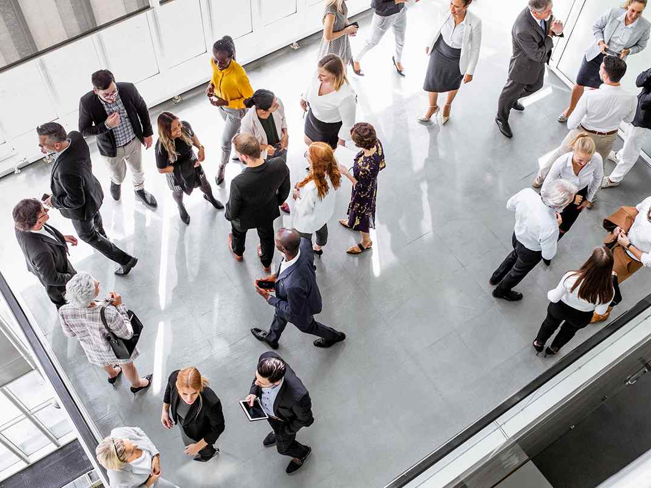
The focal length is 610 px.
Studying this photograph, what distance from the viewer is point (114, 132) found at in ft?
19.5

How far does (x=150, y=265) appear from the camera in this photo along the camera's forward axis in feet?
21.0

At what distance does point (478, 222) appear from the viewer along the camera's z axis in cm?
676

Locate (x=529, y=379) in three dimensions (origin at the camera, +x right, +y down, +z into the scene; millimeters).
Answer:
(1910, 1268, 5730)

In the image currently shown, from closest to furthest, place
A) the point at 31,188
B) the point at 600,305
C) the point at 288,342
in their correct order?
the point at 600,305 < the point at 288,342 < the point at 31,188

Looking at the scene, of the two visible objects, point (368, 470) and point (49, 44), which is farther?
point (49, 44)

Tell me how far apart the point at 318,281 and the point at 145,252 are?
1894 millimetres

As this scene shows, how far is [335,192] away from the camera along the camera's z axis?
17.9ft

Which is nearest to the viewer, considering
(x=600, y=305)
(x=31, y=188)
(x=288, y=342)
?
(x=600, y=305)

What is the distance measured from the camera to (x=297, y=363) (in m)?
5.77

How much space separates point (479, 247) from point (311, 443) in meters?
2.76

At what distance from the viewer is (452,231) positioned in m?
6.68

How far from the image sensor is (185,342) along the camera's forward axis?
19.3 feet

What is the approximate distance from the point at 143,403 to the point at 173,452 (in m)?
0.56

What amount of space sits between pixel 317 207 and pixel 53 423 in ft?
17.0

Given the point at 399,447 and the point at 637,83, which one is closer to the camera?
the point at 399,447

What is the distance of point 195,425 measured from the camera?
176 inches

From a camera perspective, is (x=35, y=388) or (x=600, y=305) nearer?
(x=600, y=305)

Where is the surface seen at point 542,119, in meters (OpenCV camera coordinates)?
(2.74, -1.57, 7.73)

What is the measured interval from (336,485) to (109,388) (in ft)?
7.43

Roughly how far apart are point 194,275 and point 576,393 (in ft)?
12.5

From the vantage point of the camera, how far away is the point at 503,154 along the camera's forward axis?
7367 millimetres

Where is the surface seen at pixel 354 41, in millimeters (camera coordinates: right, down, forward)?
(409, -2884, 8650)
